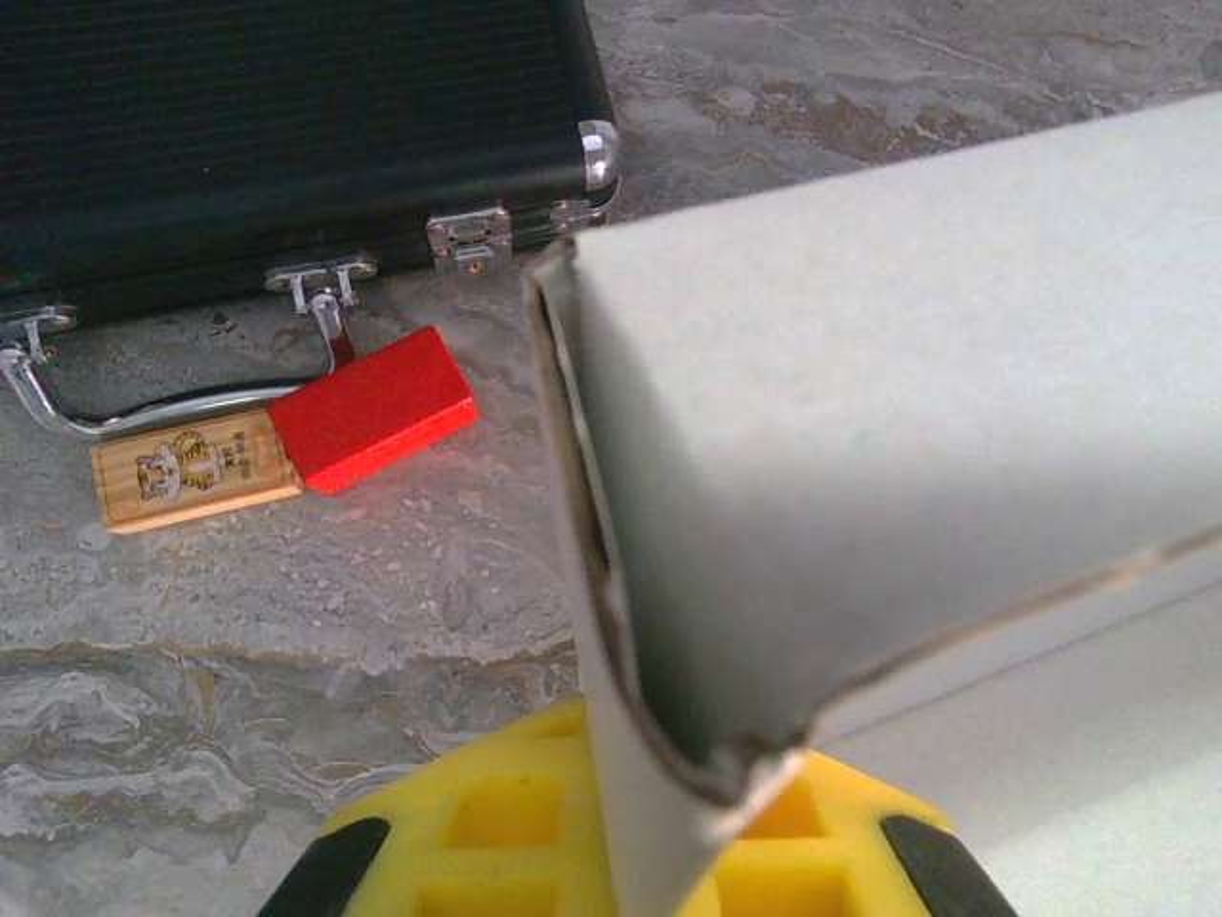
Of the wooden tag and the black case, the one in front from the camera's view is the black case.
The estimated width of the red block is 3.5 cm.
The maximum extent of the red block is roughly 5.9 cm.
